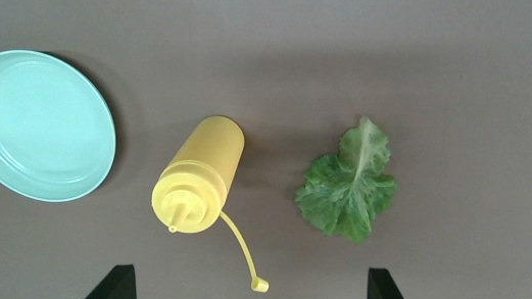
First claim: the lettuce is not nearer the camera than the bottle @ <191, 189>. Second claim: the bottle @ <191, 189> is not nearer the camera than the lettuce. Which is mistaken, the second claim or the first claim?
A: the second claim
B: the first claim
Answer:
A
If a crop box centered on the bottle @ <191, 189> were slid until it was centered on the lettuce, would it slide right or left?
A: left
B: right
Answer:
B
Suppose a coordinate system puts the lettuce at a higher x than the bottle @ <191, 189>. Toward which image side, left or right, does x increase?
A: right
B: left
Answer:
A
